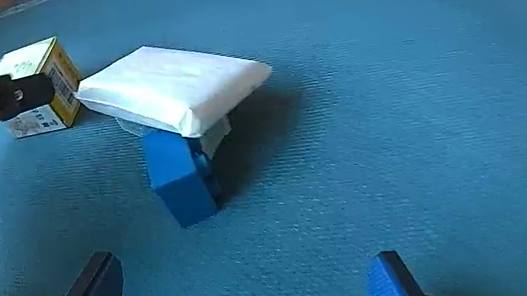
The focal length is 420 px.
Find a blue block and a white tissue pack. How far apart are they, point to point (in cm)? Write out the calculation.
Blue block: at (180, 176), depth ≈ 16.1 cm
White tissue pack: at (178, 87), depth ≈ 17.2 cm
Offset across the image ≈ 3.7 cm
Depth offset = 17.2 - 16.1 = 1.1 cm
Distance = √(offset across the image² + depth offset²) = √(3.7² + 1.1²) = 3.9 cm
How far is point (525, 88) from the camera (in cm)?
17.9
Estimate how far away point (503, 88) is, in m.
0.18
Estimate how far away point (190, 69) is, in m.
0.18
